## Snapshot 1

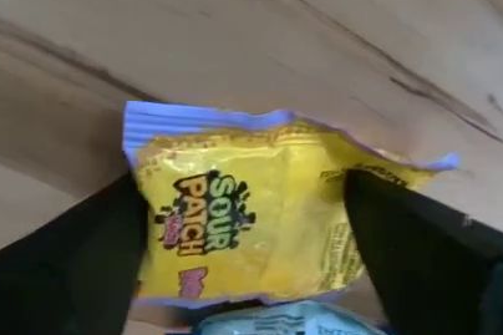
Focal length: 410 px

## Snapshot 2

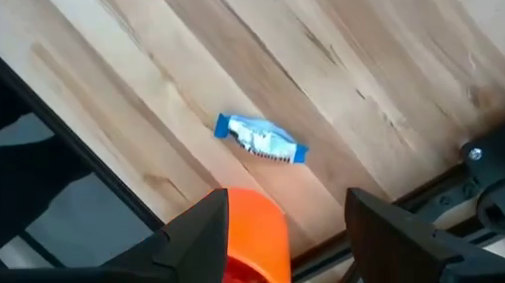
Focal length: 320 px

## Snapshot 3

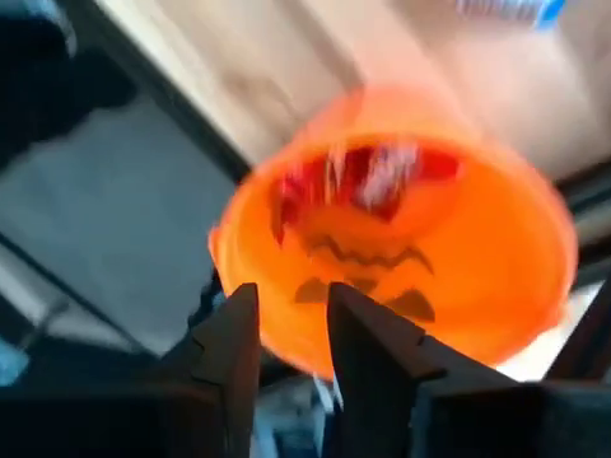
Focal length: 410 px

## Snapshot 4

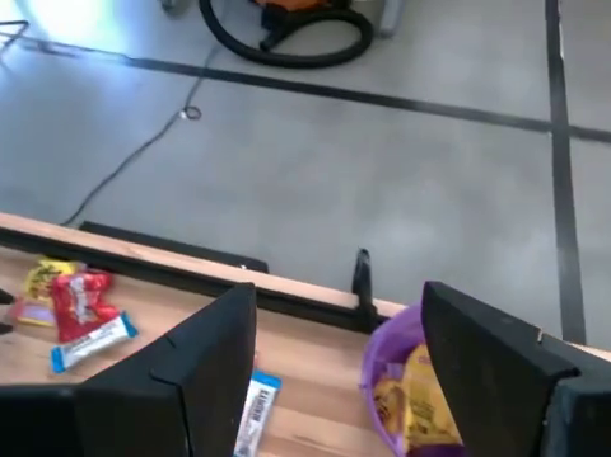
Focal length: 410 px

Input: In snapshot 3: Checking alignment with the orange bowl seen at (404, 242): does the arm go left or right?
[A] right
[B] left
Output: A
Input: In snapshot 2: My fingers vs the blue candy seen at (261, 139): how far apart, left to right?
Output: 1.1 cm left
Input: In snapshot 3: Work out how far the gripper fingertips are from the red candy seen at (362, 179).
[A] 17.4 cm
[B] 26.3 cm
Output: A
